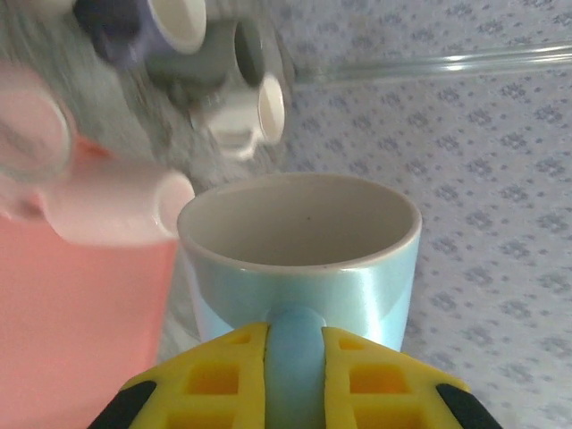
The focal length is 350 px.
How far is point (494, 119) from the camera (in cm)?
75.5
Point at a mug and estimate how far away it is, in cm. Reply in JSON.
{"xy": [320, 243], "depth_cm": 16.3}
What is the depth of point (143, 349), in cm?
39.9
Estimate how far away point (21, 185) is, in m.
0.165
